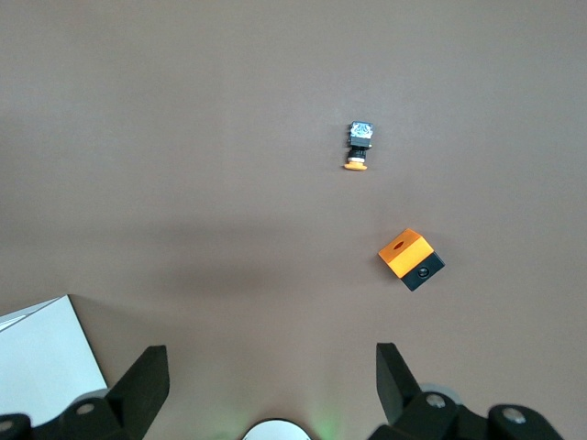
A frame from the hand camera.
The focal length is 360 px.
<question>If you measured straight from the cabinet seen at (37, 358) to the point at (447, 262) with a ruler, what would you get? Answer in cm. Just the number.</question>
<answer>70.7</answer>
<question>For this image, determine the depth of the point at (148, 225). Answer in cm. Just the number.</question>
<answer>64.7</answer>
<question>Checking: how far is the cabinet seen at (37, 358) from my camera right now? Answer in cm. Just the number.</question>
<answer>55.4</answer>
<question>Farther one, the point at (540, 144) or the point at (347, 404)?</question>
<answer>point at (347, 404)</answer>
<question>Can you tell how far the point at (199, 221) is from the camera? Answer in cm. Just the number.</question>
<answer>64.4</answer>
